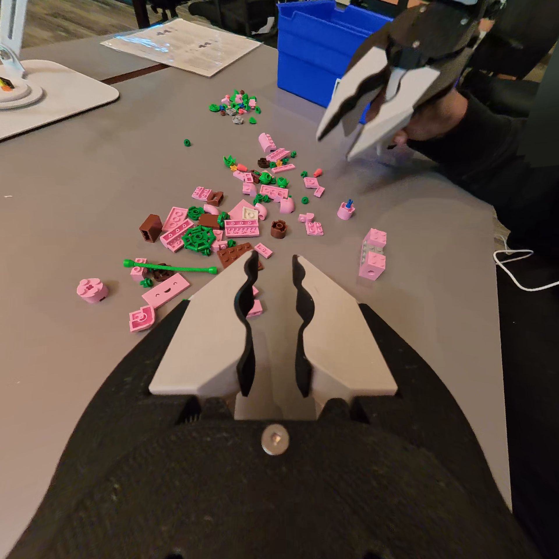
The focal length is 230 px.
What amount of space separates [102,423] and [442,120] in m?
0.399

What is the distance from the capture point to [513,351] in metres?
0.202

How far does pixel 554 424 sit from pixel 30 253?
40.6 centimetres

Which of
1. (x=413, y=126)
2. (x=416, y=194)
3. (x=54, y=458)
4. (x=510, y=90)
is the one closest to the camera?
(x=54, y=458)

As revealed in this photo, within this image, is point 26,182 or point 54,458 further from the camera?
point 26,182

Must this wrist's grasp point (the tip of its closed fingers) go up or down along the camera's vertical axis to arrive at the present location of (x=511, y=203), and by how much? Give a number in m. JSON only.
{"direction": "up", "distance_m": 0.090}

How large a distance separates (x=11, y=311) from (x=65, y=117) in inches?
10.77

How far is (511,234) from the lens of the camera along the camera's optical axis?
34.6cm

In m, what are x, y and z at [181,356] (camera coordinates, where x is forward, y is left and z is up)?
(0.072, 0.030, -0.024)

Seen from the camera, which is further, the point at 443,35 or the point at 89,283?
the point at 443,35

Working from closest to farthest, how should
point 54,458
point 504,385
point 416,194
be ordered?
point 54,458
point 504,385
point 416,194

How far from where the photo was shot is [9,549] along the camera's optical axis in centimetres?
10.7

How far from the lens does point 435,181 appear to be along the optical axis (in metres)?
0.343

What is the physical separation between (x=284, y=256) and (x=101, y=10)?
14.599ft

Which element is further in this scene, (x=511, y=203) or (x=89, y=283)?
(x=511, y=203)

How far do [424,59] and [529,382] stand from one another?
0.287 meters

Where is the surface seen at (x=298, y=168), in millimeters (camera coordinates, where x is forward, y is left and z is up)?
(310, -25, 147)

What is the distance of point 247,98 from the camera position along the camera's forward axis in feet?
1.256

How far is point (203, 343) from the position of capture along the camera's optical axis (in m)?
0.077

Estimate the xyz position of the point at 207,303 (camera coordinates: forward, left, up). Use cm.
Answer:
(9.4, 2.9, -1.0)

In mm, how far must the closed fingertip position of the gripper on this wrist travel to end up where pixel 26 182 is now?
268

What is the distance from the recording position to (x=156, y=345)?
7.6 centimetres

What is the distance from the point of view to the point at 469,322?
21.4 centimetres

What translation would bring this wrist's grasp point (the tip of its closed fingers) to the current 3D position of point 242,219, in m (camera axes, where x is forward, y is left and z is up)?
(0.084, 0.038, 0.046)

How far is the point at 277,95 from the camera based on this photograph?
16.83 inches

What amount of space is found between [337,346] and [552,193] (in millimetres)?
401

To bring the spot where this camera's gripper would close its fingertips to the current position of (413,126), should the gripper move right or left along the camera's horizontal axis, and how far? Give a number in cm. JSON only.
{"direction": "right", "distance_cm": 16.5}
